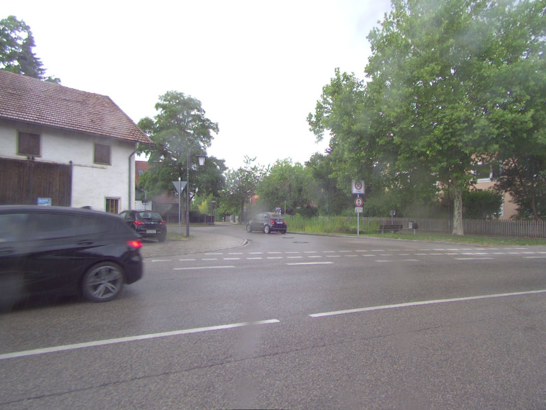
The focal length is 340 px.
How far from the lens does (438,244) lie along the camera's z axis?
14.9m

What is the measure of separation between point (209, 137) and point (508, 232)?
31727 millimetres

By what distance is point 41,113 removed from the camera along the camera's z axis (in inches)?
614

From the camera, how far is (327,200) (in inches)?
1479

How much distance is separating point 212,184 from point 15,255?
113 ft

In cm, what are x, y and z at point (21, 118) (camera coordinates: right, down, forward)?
(-1100, -362, 1414)

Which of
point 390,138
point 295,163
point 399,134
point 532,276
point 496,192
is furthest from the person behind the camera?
point 295,163

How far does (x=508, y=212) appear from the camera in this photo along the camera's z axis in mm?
23147

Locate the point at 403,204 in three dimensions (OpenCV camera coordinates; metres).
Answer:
(10.99, -0.06, 29.14)

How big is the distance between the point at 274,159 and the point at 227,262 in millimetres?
47765

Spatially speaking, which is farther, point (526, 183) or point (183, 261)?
point (526, 183)

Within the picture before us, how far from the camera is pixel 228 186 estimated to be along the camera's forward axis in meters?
47.4

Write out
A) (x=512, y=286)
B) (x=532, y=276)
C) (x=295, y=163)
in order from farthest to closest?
1. (x=295, y=163)
2. (x=532, y=276)
3. (x=512, y=286)

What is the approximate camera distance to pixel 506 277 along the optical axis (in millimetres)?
7720

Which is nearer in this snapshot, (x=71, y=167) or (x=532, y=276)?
(x=532, y=276)

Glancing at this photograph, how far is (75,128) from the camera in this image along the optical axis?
628 inches

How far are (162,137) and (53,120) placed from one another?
1872 cm

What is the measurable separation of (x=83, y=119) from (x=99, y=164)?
236cm

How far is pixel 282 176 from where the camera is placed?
56.0 m

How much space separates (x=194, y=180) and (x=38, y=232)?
3242cm

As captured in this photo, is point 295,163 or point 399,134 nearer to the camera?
point 399,134

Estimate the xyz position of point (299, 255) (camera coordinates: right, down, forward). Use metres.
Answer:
(0.80, 1.49, 10.38)

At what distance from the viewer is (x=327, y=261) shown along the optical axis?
9.31 meters
